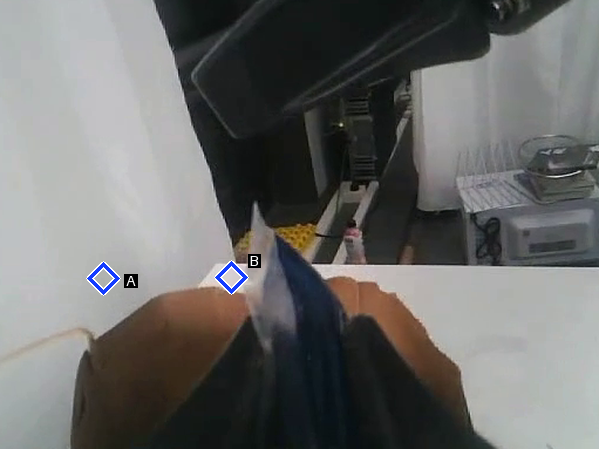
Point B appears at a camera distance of 77.6 cm.
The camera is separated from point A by 71.9 cm.
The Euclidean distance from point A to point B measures 16.1 cm.
